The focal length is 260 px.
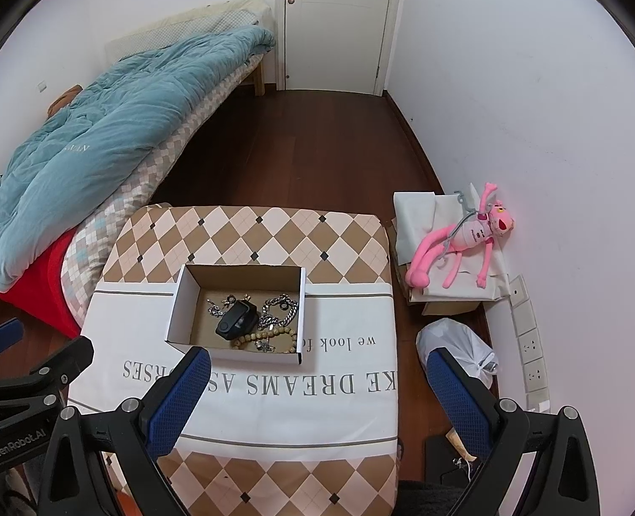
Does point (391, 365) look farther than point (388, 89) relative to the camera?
No

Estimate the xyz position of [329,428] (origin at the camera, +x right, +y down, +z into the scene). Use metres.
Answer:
(0.017, 0.229, 0.296)

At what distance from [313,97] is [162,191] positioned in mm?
1441

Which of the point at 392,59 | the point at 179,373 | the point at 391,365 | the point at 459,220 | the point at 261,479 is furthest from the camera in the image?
the point at 392,59

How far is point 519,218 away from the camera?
0.62 metres

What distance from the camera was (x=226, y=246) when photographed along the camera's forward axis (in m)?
0.46

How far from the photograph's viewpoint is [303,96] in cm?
190.8

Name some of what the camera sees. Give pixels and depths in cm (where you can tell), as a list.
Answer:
- tan bead bracelet [274, 340]
- pink plush toy [467, 240]: 74.4 cm
- silver chain [277, 308]
- open cardboard box [180, 302]: 33.1 cm
- table [252, 232]: 47.5 cm
- blue quilt [88, 127]

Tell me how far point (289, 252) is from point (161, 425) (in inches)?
15.66

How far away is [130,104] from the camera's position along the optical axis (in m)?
0.52

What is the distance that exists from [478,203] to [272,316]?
0.80 meters

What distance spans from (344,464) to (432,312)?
2.026 ft

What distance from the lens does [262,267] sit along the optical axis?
35.3 centimetres

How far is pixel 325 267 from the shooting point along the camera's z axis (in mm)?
439

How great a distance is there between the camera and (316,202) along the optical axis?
3.865 feet

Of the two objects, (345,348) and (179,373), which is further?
(345,348)

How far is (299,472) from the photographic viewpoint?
257 mm

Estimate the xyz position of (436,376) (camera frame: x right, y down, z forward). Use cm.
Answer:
(5.2, 5.1, 9.7)
